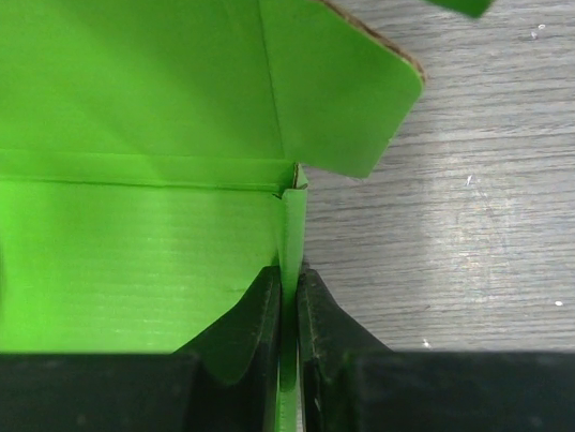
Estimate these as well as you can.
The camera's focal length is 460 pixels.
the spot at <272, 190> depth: 148 mm
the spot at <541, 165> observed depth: 143 mm
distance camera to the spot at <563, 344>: 150 mm
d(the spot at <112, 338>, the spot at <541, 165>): 152 mm
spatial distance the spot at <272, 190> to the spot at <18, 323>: 100 mm
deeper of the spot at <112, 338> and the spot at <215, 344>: The spot at <112, 338>
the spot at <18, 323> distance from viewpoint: 160 mm
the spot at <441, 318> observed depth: 152 mm
